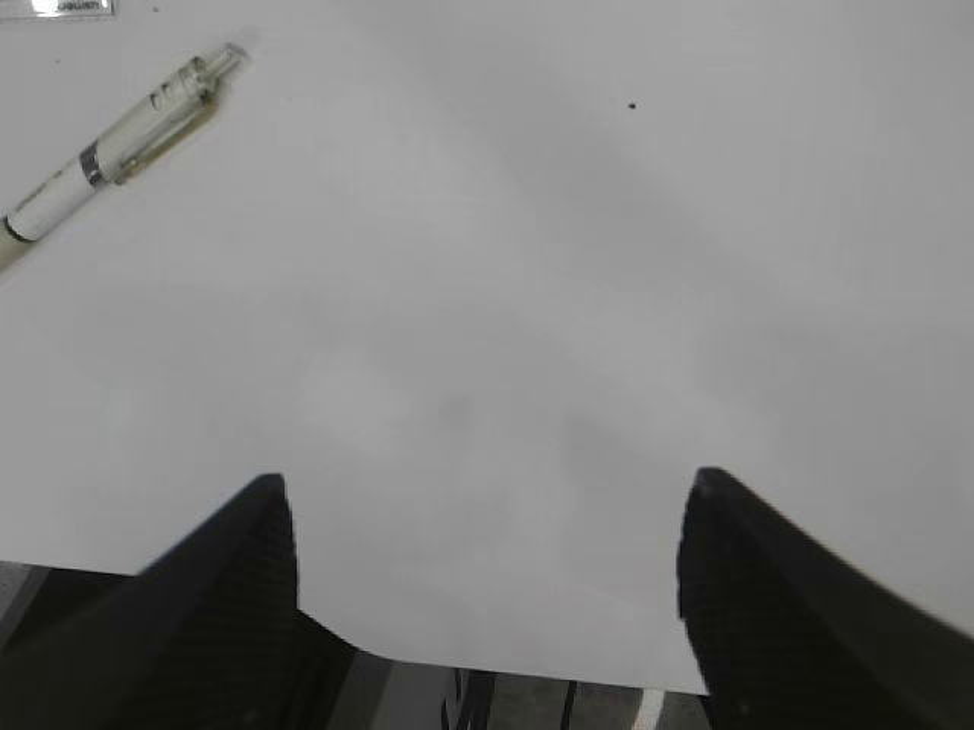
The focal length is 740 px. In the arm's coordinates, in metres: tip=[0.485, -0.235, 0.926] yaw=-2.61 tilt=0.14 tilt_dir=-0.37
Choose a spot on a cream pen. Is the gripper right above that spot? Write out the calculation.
Cream pen: at (107, 148)
Where the gripper would land: (510, 286)
Gap right in the picture ~ -0.129 m
Gap up in the picture ~ 0.043 m
Picture right, in the arm's axes = (cos(yaw), sin(yaw)) = (cos(-2.61), sin(-2.61)) = (-0.862, -0.507)
Picture up, in the arm's axes = (-sin(yaw), cos(yaw)) = (0.507, -0.862)
Move = gap right * picture right + gap up * picture up = -0.129 * (-0.862, -0.507) + 0.043 * (0.507, -0.862) = (0.133, 0.028) m
Goal = tip + move = (0.485, -0.235) + (0.133, 0.028) = (0.618, -0.207) m
Distance to move = sqrt(0.133**2 + 0.028**2) = 0.136 m
Lined up (within 0.02 m)? 0.136 >= 0.02, so no
